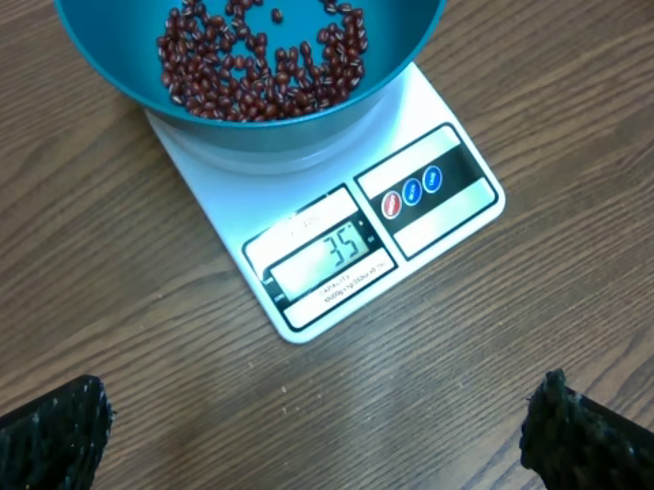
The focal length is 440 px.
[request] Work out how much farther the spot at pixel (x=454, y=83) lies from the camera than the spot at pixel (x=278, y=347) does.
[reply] about 42 millimeters
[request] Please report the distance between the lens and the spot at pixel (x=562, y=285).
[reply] about 261 millimeters
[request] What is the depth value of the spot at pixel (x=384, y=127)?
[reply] about 254 millimeters
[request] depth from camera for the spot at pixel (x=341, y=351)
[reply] about 247 millimeters
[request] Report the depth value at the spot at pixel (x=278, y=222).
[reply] about 241 millimeters
